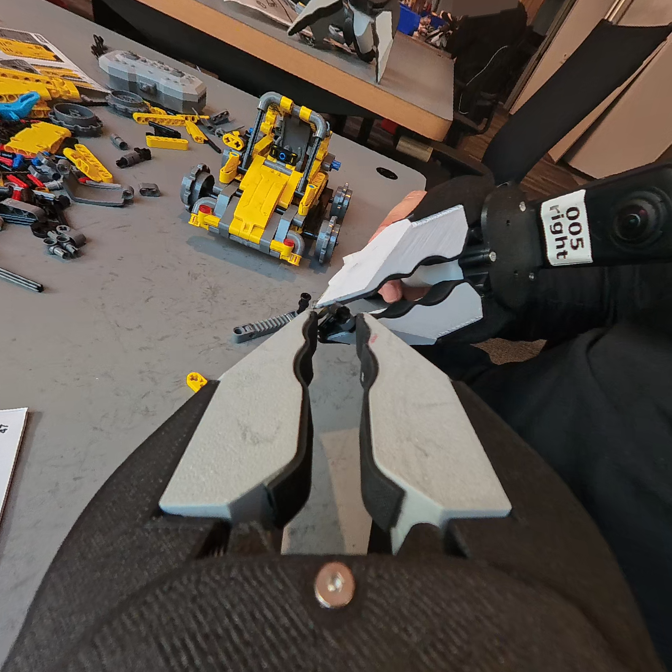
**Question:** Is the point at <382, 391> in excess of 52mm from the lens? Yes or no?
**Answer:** yes

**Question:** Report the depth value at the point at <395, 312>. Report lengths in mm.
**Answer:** 168mm

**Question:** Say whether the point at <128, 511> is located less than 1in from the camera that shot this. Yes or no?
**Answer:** no

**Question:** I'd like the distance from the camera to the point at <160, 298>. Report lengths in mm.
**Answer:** 222mm

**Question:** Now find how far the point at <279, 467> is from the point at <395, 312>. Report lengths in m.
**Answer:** 0.113m

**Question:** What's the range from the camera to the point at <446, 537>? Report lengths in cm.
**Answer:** 6.1cm

